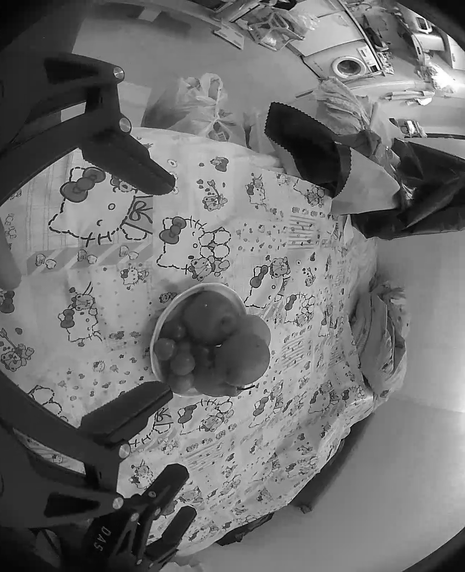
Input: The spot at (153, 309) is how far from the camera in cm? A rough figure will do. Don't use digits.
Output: thirty centimetres
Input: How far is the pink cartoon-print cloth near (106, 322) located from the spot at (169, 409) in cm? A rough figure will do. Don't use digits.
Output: twenty centimetres
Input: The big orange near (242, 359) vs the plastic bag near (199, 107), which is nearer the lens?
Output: the big orange
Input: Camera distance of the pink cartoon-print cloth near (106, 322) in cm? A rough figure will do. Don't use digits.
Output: twenty-five centimetres
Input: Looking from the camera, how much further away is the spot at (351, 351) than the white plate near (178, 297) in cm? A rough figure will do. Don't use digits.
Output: fifty-five centimetres
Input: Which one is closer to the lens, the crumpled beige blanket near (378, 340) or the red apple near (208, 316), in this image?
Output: the red apple
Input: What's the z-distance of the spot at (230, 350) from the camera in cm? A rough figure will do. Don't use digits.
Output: twenty-seven centimetres
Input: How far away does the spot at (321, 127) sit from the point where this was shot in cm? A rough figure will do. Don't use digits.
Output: thirty-five centimetres
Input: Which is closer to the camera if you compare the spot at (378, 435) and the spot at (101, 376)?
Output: the spot at (101, 376)
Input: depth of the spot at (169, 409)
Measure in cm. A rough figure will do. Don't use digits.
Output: thirty-four centimetres
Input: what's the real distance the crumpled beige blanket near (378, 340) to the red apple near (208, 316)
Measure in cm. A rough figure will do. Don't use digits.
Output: eighty-five centimetres
